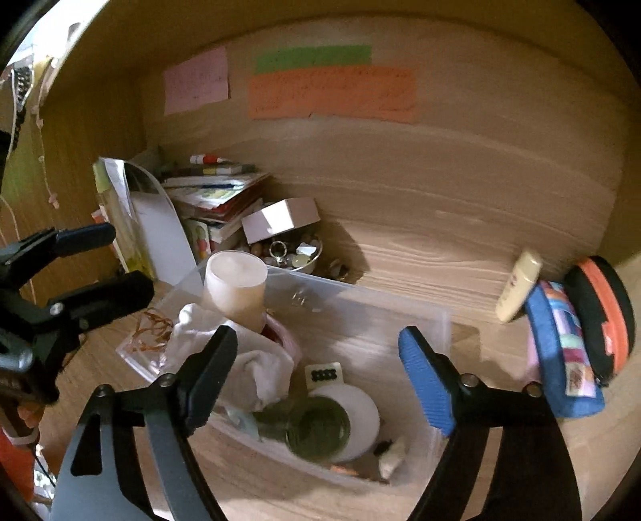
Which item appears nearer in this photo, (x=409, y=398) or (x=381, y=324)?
(x=409, y=398)

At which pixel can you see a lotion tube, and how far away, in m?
[516, 289], 0.225 m

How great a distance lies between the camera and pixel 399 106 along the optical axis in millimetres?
213

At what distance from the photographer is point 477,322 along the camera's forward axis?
265 millimetres

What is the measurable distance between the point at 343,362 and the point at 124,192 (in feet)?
0.94

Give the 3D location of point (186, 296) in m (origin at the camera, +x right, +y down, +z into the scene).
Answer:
(-0.135, 0.031, 0.231)

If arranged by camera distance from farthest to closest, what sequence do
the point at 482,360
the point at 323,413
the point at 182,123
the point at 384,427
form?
the point at 182,123 > the point at 482,360 > the point at 384,427 > the point at 323,413

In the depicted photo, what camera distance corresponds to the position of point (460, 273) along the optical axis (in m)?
0.30

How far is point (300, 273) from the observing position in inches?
9.47

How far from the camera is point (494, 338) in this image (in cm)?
24.1

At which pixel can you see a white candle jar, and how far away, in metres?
(237,285), 0.182 metres

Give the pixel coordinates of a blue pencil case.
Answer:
(561, 352)

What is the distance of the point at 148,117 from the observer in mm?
316

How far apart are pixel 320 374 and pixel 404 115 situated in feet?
0.92

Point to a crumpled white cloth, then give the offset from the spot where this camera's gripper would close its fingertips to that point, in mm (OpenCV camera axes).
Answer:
(265, 360), offset (-35, 26, 26)

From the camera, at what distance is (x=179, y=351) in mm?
133

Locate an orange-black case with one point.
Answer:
(605,313)

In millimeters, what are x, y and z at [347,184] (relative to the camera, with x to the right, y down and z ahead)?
(37, -101, 291)

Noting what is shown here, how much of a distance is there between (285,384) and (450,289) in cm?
26.7

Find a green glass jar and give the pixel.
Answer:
[317,428]

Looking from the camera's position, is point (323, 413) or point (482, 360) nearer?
point (323, 413)

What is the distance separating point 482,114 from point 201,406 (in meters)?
0.32

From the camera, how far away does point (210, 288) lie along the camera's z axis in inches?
7.32
